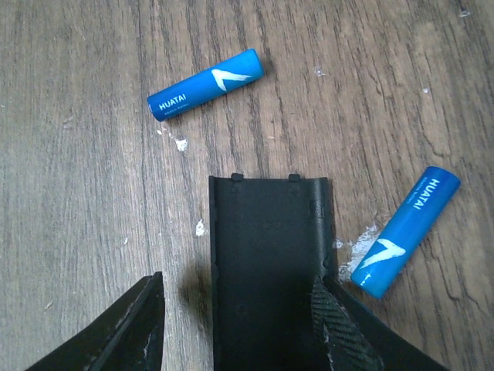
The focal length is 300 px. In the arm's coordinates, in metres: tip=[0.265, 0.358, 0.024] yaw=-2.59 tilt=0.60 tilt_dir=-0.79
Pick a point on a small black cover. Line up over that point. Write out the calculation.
Small black cover: pixel (266, 255)
Going straight down, the gripper lands at: (252, 292)
Error right in the image ≈ 0.005 m
Error up in the image ≈ 0.012 m
Image right, in the arm's axes = (cos(yaw), sin(yaw)) = (cos(-2.59), sin(-2.59)) = (-0.852, -0.524)
Image up, in the arm's axes = (-sin(yaw), cos(yaw)) = (0.524, -0.852)
Move = error right * image right + error up * image up = 0.005 * (-0.852, -0.524) + 0.012 * (0.524, -0.852) = (0.002, -0.013) m
Target = tip + move = (0.265, 0.358) + (0.002, -0.013) = (0.267, 0.345) m
Distance to move = sqrt(0.002^2 + (-0.013)^2) = 0.013 m
Lined up before the move (within 0.02 m)? 0.013 < 0.02, so yes
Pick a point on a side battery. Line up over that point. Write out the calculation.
Side battery: pixel (405, 232)
Going straight down, the gripper lands at: (252, 292)
Error right in the image ≈ 0.046 m
Error up in the image ≈ 0.020 m
Image right, in the arm's axes = (cos(yaw), sin(yaw)) = (cos(-2.59), sin(-2.59)) = (-0.852, -0.524)
Image up, in the arm's axes = (-sin(yaw), cos(yaw)) = (0.524, -0.852)
Move = error right * image right + error up * image up = 0.046 * (-0.852, -0.524) + 0.020 * (0.524, -0.852) = (-0.029, -0.041) m
Target = tip + move = (0.265, 0.358) + (-0.029, -0.041) = (0.236, 0.317) m
Distance to move = sqrt((-0.029)^2 + (-0.041)^2) = 0.050 m
Lined up before the move (within 0.02 m)? 0.050 >= 0.02, so no
